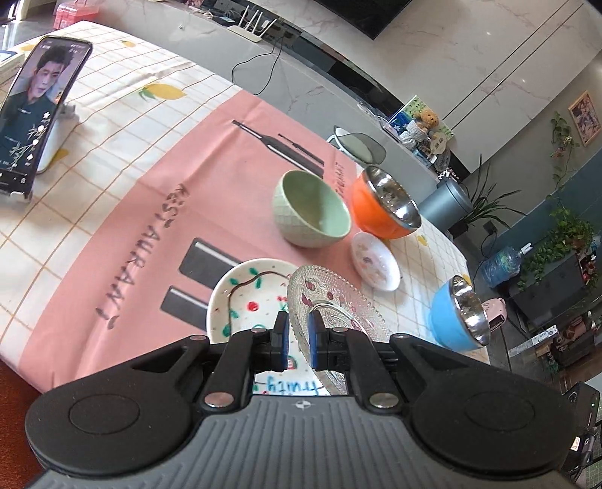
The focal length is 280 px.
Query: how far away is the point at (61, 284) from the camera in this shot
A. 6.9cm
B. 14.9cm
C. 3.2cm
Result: B. 14.9cm
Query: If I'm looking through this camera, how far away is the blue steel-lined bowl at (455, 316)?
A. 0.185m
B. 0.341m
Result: B. 0.341m
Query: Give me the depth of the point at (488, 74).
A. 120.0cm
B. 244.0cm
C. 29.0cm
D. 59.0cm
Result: A. 120.0cm
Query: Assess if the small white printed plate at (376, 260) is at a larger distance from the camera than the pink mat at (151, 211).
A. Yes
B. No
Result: A. Yes
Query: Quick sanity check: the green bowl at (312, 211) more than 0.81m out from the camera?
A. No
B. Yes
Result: A. No
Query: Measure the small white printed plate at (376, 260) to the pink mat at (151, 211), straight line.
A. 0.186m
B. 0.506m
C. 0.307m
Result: C. 0.307m
